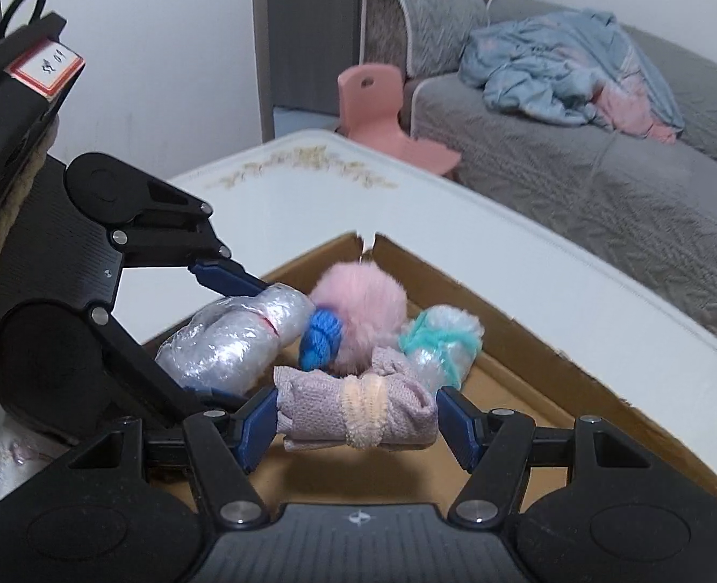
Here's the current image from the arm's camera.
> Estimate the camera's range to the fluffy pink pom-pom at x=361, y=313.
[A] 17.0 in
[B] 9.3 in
[B]
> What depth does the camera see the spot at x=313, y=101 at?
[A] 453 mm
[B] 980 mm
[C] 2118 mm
[C]
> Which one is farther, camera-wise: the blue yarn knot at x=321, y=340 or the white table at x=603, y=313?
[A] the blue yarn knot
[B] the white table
[B]
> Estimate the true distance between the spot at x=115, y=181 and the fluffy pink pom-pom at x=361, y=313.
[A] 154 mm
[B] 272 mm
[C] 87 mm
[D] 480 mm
[A]
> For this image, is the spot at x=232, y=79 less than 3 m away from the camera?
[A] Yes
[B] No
[A]
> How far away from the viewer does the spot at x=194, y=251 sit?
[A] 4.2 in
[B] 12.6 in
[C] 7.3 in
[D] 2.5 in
[C]
